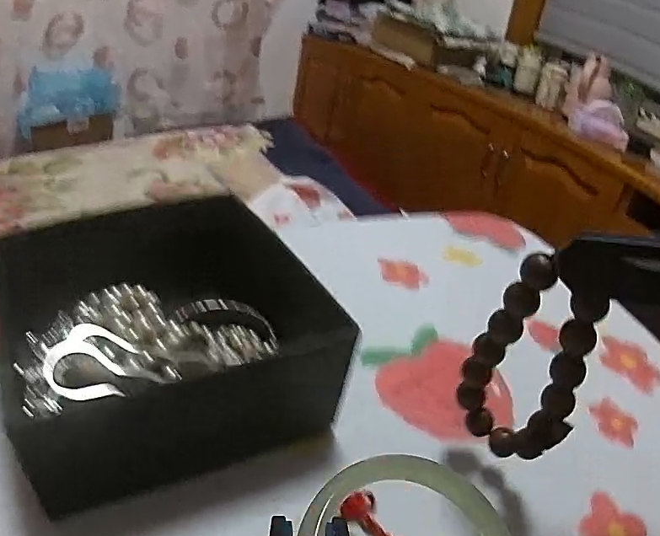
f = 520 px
Determine whether the spot at pixel (511, 481) is located at a distance greater than 0.09m from the camera.
yes

How far is the spot at pixel (558, 67) away from the spot at pixel (130, 422) (meters)?
1.78m

Could you check if the spot at pixel (558, 67) is closer to the camera than 2m?
yes

Could you check which is nearer to the camera, the spot at pixel (616, 110) or the spot at pixel (438, 106)?
the spot at pixel (616, 110)

